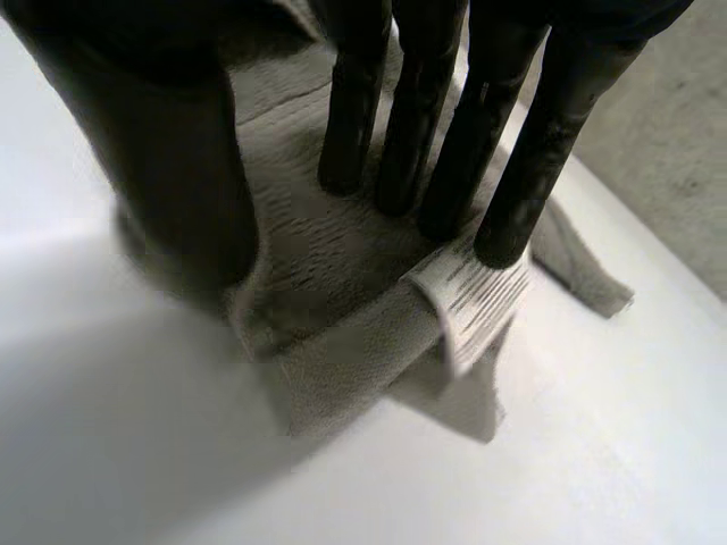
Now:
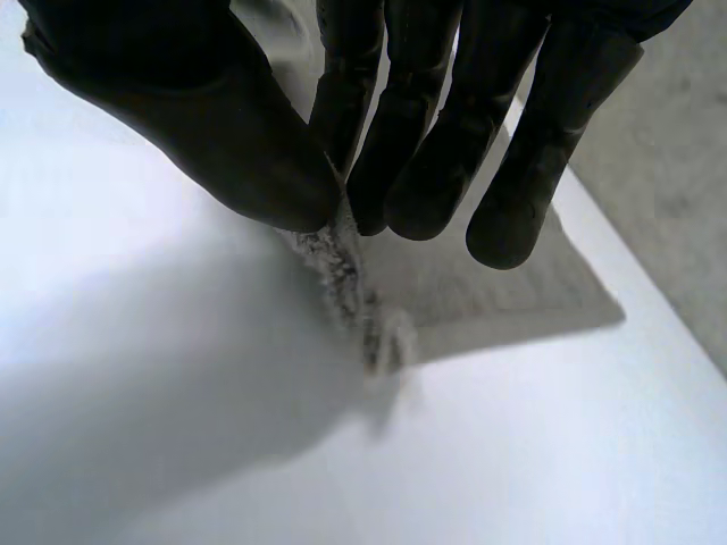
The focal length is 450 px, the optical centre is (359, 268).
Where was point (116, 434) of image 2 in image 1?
[339, 430]
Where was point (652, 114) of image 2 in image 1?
[654, 111]
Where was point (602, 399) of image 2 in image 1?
[672, 358]
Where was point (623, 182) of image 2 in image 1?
[636, 172]
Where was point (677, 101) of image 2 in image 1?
[675, 98]
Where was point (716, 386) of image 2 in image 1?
out of view
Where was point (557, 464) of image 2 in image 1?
[657, 417]
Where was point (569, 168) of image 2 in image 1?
[585, 166]
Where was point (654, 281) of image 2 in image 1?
[677, 255]
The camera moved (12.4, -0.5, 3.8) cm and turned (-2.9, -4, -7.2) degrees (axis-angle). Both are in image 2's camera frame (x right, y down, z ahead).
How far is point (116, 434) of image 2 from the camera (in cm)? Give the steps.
Same point in image 1: (339, 430)
Lens distortion: small
Corrected for the turn = (339, 430) rotated by (2.9, 4, 7.2) degrees = (352, 403)
Parallax in x = 352 − 116 = 236 px
Pixels from centre = 352 − 359 = -7 px
Depth = (focal length × move right − pixels from centre × move ahead) / parallax = (450 × 12.4 − (-7) × 3.8) / 236 = (5580 − (-26.6)) / 236 = 5606.6 / 236 = 23.8 cm
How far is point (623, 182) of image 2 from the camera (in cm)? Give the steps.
Same point in image 1: (636, 172)
Lens distortion: small
Corrected for the turn = (636, 172) rotated by (2.9, 4, 7.2) degrees = (697, 183)
Parallax in x = 697 − 623 = 74 px
Pixels from centre = 697 − 359 = 338 px
Depth = (focal length × move right − pixels from centre × move ahead) / parallax = (450 × 12.4 − 338 × 3.8) / 74 = (5580 − 1284.4) / 74 = 4295.6 / 74 = 58.0 cm
